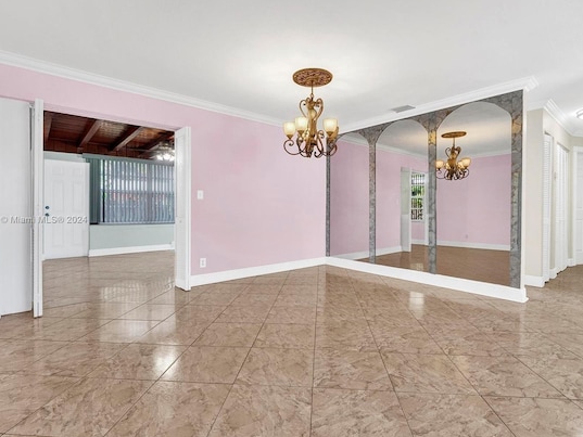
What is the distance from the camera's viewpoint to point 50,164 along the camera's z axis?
6.98m

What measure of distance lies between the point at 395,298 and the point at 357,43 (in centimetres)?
282

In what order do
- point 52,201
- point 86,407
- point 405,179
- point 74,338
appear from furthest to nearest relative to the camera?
point 405,179
point 52,201
point 74,338
point 86,407

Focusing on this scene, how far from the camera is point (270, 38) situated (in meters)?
2.81

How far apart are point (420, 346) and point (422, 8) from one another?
2.58 meters

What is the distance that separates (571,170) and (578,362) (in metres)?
5.08

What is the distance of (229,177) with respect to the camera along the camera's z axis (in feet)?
15.7

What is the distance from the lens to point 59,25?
2673 millimetres

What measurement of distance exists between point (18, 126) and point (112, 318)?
2.19 meters

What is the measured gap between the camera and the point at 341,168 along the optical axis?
6.51 m

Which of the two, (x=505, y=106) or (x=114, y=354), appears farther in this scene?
(x=505, y=106)

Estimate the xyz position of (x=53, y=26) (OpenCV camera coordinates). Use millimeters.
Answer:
(-1961, -1585, 2690)

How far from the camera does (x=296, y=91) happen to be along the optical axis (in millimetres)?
4075

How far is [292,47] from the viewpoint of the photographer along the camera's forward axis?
296cm

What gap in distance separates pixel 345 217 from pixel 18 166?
16.8 feet

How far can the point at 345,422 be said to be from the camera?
5.38 feet

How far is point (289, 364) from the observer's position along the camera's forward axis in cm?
225

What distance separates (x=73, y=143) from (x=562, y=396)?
961cm

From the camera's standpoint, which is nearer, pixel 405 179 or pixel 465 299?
pixel 465 299

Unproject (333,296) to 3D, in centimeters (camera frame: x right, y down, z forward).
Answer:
(53, 98, 400)

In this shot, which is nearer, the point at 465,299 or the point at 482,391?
the point at 482,391

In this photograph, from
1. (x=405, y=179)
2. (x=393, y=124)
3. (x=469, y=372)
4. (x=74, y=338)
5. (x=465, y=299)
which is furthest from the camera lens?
(x=405, y=179)

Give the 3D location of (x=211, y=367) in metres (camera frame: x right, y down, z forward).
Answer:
(-0.55, 1.03, 2.22)
